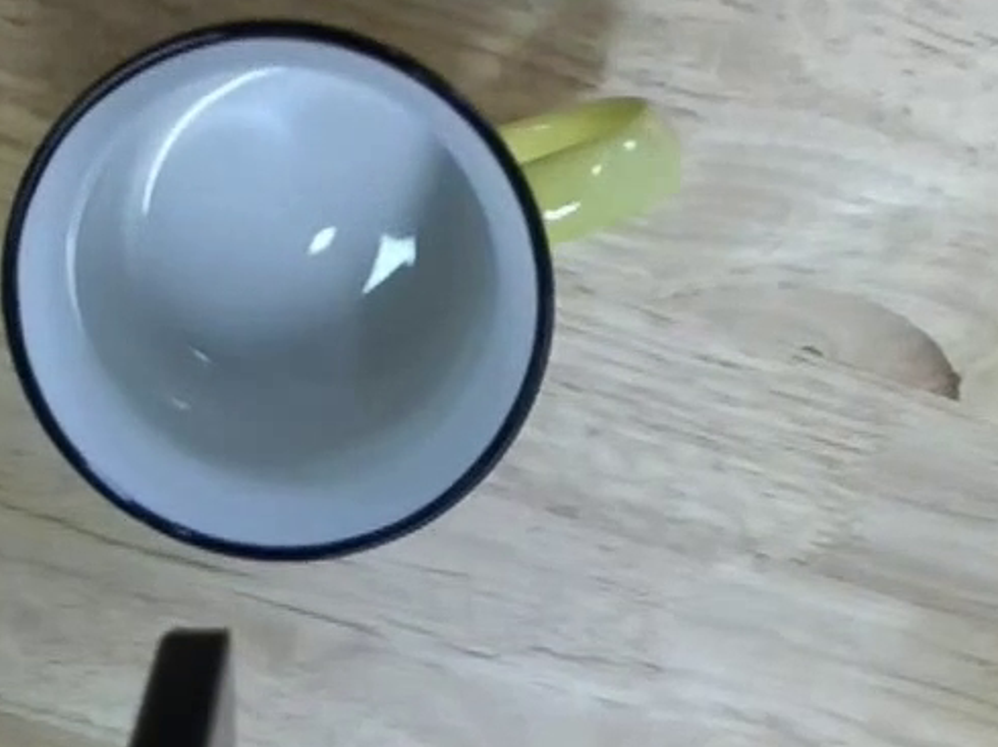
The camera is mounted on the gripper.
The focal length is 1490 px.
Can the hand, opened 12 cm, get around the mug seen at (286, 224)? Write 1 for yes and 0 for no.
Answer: 1
